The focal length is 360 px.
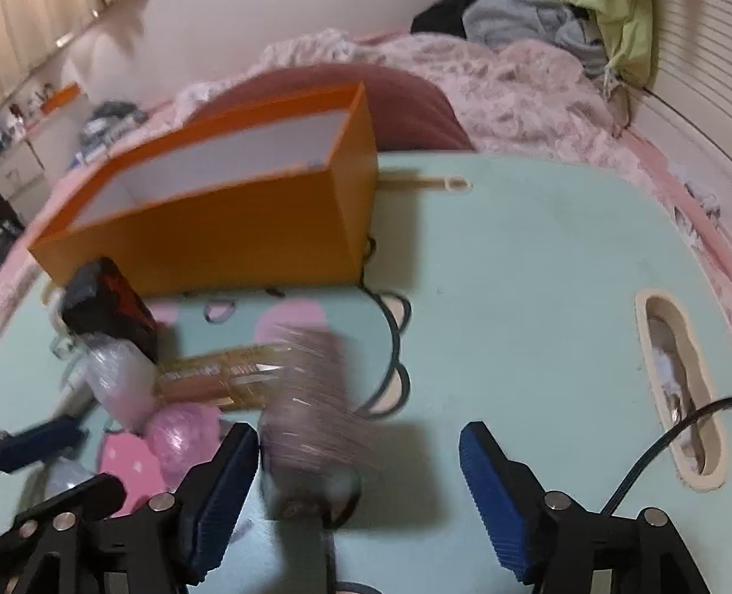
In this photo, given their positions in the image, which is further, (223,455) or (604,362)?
(604,362)

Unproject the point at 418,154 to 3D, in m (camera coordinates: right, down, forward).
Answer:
(0.041, -0.114, 0.270)

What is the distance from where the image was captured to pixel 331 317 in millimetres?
170

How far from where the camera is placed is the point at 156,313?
0.642 ft

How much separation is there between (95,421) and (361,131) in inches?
8.68

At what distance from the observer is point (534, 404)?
0.410 feet

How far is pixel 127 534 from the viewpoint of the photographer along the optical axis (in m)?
0.056

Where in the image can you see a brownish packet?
[309, 411]

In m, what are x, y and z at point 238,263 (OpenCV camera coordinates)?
(-0.064, -0.018, 0.176)

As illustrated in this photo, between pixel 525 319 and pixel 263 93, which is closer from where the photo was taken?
pixel 525 319

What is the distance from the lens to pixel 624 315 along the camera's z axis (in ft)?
0.470

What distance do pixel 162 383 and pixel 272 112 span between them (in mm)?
196

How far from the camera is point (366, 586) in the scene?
9.0 cm

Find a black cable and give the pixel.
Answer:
(694,418)

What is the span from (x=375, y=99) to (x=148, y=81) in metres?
1.426

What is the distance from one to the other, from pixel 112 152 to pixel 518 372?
1443 millimetres

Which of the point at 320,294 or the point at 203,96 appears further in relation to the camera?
the point at 203,96

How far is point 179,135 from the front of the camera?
24.6 cm

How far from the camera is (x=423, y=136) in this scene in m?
0.274
